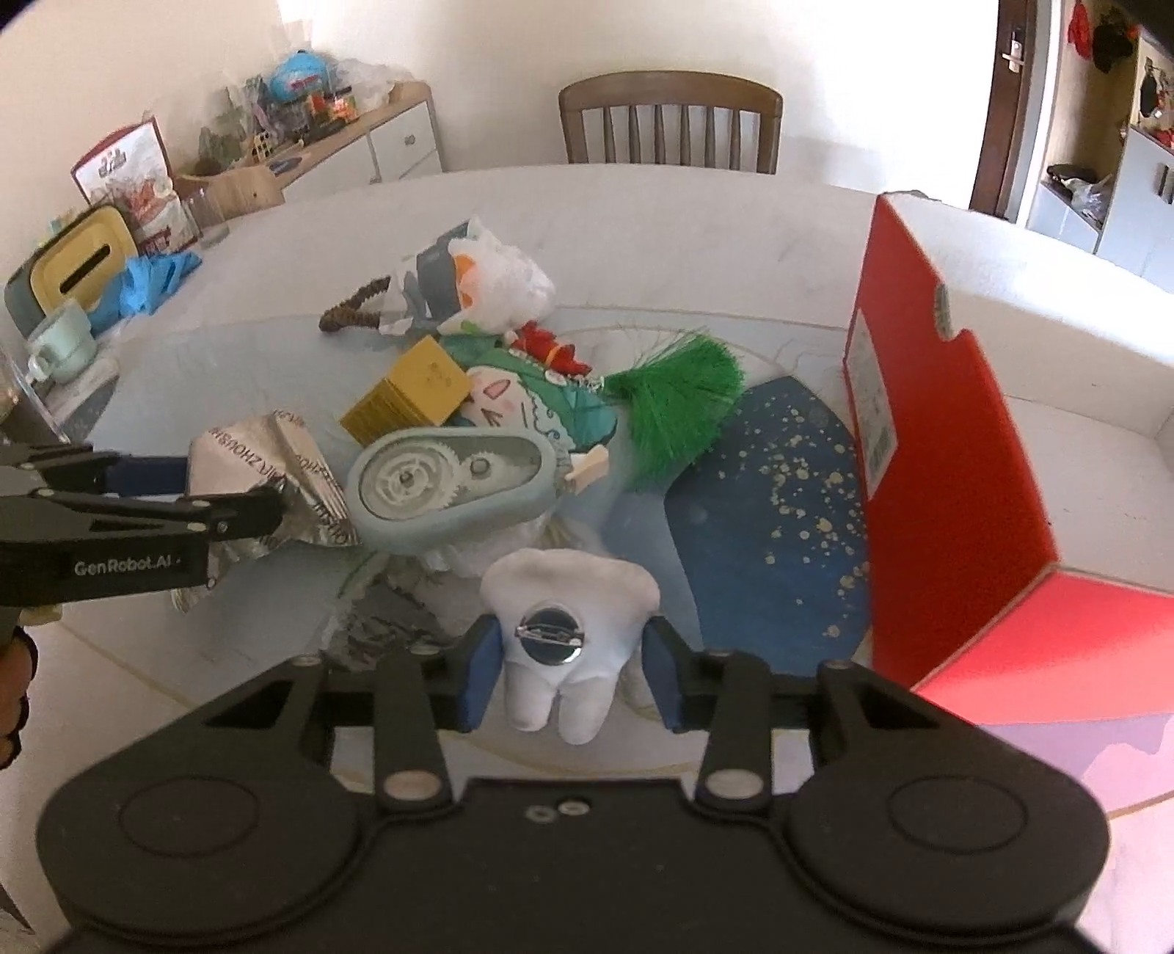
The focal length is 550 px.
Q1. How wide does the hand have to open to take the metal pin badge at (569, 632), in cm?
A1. 1.5 cm.

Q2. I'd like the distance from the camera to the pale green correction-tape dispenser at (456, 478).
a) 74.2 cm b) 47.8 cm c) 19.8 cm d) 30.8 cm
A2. c)

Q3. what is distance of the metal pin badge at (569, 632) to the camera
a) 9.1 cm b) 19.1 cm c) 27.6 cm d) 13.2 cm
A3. d)

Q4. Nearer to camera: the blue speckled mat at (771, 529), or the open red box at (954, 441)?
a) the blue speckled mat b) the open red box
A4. b)

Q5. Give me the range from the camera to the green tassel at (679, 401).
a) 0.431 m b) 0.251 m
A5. b)

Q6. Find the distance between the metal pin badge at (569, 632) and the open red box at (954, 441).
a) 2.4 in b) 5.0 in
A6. b)

